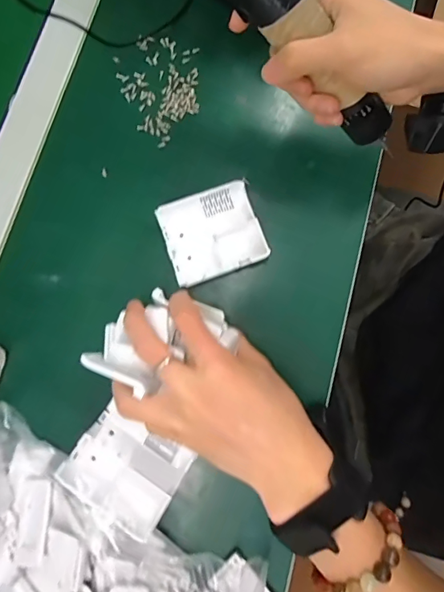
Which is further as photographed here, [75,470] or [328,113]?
[75,470]

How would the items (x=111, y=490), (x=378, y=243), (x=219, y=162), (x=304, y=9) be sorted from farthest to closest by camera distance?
(x=378, y=243)
(x=219, y=162)
(x=111, y=490)
(x=304, y=9)

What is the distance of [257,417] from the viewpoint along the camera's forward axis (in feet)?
0.937

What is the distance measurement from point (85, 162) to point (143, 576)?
318mm

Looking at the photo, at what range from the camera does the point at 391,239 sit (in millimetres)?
501

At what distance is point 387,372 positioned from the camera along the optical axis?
1.540 feet

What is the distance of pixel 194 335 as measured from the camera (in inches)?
11.82

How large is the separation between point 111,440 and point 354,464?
25.4 centimetres

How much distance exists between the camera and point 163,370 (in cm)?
29.6

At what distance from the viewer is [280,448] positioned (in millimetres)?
288

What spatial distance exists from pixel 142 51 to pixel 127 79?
3.3 centimetres

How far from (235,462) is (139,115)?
0.296 metres

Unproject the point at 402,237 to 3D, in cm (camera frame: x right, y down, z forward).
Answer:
(20.9, -7.0, 49.8)

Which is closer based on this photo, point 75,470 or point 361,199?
point 75,470

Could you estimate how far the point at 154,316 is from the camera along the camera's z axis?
325 mm

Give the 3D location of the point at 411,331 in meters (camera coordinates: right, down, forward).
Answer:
(0.190, 0.033, 0.442)

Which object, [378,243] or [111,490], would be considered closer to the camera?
[111,490]

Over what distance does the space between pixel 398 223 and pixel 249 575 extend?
37.3 cm

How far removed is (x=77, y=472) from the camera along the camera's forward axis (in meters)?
0.343

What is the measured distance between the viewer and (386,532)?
0.294 meters

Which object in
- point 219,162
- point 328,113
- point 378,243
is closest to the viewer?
point 328,113

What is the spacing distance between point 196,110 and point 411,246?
0.287 metres

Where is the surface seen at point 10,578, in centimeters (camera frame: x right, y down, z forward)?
(-15.1, 19.9, 35.7)
